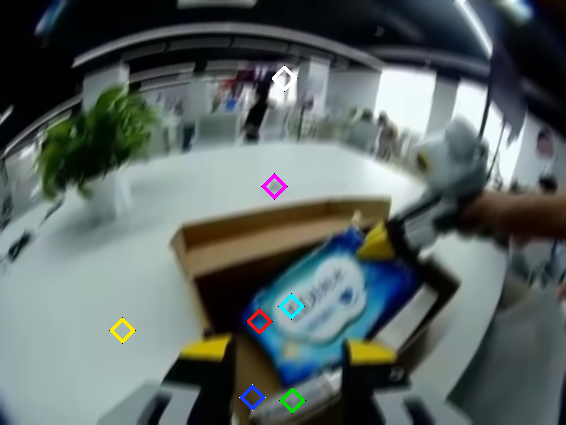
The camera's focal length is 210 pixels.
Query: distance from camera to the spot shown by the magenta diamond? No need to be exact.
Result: 599 mm
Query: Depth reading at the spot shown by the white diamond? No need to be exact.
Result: 5812 mm
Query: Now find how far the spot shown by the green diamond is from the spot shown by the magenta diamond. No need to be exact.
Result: 524 mm
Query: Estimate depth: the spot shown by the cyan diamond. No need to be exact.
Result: 203 mm
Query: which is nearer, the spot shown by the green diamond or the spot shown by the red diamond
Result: the spot shown by the green diamond
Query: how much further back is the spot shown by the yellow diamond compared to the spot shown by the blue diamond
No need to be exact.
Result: 45 mm
